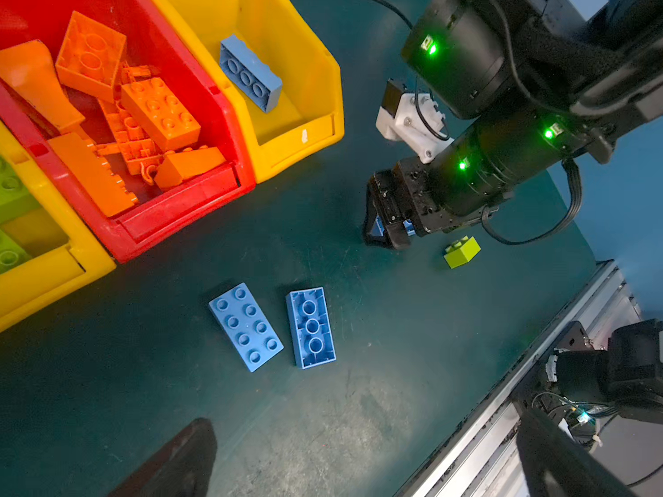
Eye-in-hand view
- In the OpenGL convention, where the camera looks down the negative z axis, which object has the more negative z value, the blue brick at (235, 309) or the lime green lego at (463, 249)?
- The lime green lego
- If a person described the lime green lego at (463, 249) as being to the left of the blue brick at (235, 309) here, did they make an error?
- Yes
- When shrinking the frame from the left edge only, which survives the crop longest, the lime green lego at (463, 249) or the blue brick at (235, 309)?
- The lime green lego
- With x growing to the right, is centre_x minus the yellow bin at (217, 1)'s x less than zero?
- No
